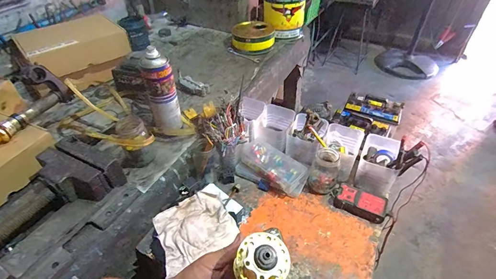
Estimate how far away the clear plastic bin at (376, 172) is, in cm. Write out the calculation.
Edge pixels: (387, 137), (371, 193)
True size: about 13.9 cm
Size in pixels = sqrt((387 - 371)^2 + (193 - 137)^2) = 58 px
Focal length: about 280 px
Distance = focal length * true size / size in pixels = 280 * 13.9 / 58 = 67.1 cm
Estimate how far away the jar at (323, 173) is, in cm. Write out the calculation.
Edge pixels: (330, 147), (318, 194)
True size: about 11.2 cm
Size in pixels = sqrt((330 - 318)^2 + (194 - 147)^2) = 49 px
Distance = focal length * true size / size in pixels = 280 * 11.2 / 49 = 64.0 cm
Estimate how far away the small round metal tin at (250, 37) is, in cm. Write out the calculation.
Edge pixels: (231, 37), (275, 37)
True size: about 16.9 cm
Size in pixels = 275 - 231 = 44 px
Distance = focal length * true size / size in pixels = 280 * 16.9 / 44 = 107.5 cm
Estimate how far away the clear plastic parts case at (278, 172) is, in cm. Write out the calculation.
Edge pixels: (242, 148), (304, 185)
True size: about 17.8 cm
Size in pixels = sqrt((304 - 242)^2 + (185 - 148)^2) = 72 px
Distance = focal length * true size / size in pixels = 280 * 17.8 / 72 = 69.2 cm
